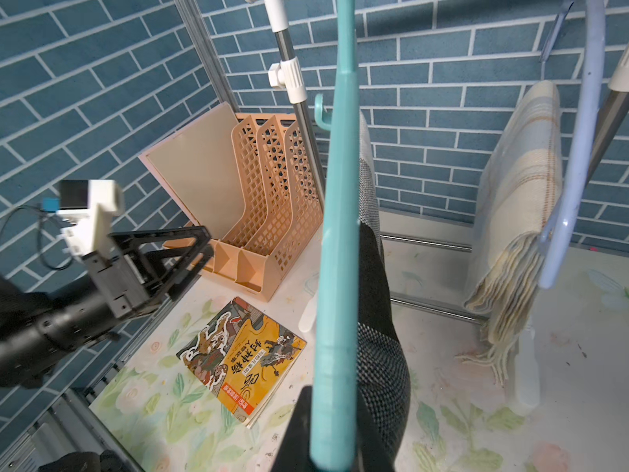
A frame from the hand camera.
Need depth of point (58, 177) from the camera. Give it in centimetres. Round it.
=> about 52 cm
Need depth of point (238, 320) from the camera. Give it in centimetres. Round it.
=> about 61 cm
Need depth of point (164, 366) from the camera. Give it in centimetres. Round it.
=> about 58 cm
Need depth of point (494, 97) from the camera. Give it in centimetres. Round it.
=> about 48 cm
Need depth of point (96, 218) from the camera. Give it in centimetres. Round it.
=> about 26 cm
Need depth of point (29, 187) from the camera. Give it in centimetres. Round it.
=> about 49 cm
